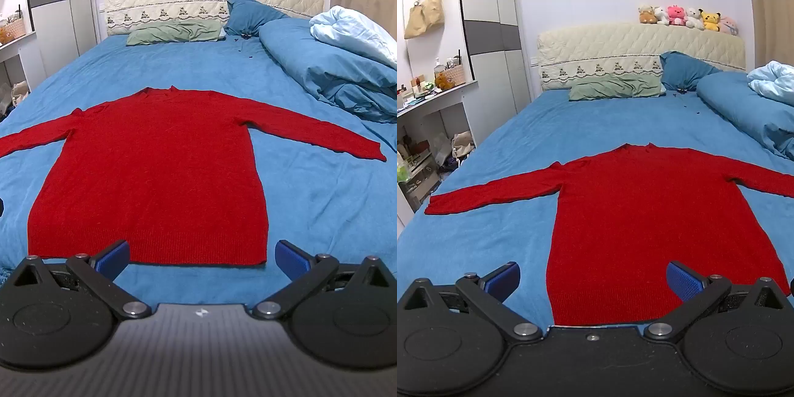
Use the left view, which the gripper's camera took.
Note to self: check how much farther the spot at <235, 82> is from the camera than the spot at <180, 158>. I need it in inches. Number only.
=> 12.0
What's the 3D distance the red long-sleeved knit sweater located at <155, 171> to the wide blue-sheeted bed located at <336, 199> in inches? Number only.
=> 13.9
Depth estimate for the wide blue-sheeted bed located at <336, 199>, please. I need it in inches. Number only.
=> 15.4
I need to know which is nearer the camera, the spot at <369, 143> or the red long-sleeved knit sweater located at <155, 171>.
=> red long-sleeved knit sweater located at <155, 171>
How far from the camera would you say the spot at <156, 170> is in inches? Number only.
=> 16.3
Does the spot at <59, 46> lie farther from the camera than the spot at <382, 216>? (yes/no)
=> Yes
